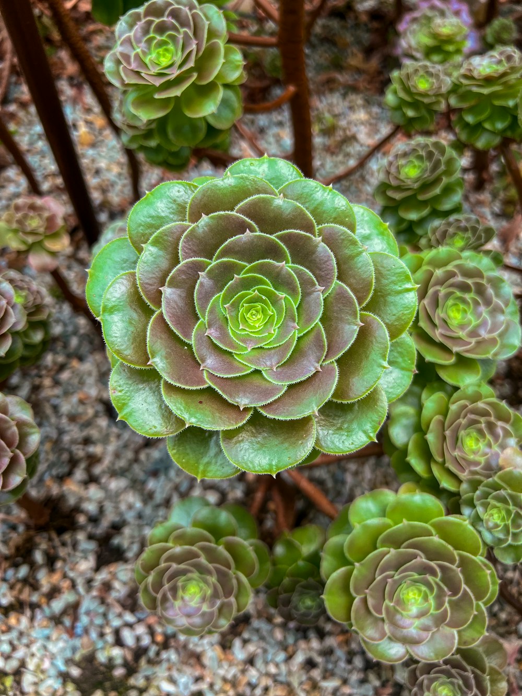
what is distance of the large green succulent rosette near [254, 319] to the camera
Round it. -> approximately 40cm
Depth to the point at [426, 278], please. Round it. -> approximately 54cm
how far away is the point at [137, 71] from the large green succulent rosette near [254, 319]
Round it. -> approximately 21cm
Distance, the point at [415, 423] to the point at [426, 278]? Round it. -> approximately 10cm
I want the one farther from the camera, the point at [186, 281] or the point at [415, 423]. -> the point at [415, 423]
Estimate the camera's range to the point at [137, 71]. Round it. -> approximately 51cm
